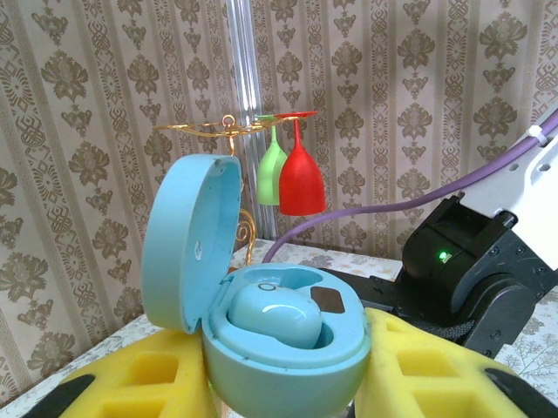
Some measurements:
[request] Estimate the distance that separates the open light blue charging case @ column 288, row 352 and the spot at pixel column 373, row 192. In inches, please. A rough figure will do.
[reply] About 30 in.
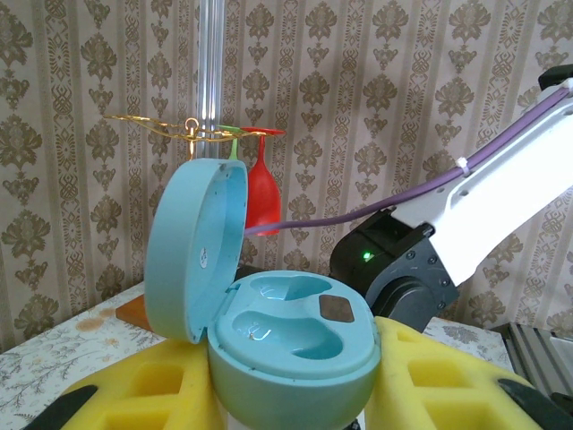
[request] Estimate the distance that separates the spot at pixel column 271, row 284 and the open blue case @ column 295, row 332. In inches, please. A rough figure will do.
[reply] About 1 in.
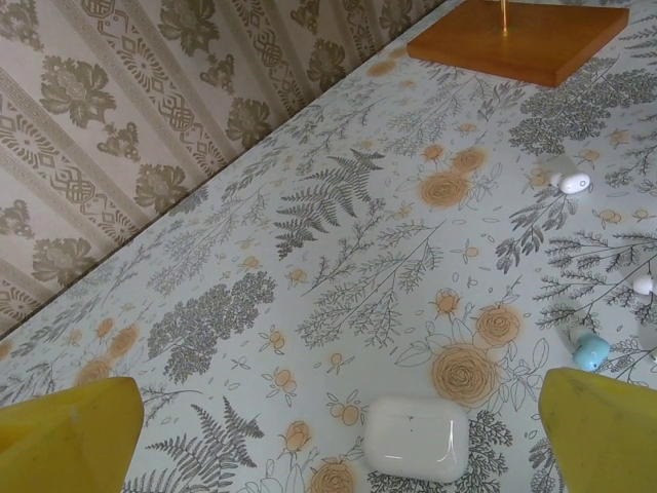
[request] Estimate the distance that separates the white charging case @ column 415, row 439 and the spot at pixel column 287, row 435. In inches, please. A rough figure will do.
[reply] About 4 in.
